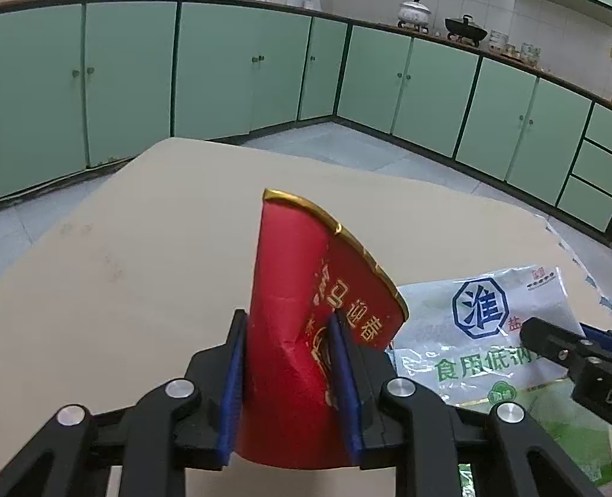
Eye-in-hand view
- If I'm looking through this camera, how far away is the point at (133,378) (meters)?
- Around 0.176 meters.
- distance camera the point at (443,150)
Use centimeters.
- Around 212.3 centimeters.
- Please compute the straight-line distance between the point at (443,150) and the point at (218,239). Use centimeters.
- Around 214.2 centimeters.
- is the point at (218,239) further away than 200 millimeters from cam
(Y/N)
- Y.
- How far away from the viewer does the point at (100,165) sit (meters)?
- Around 1.324 meters.
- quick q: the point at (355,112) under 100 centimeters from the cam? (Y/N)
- N.
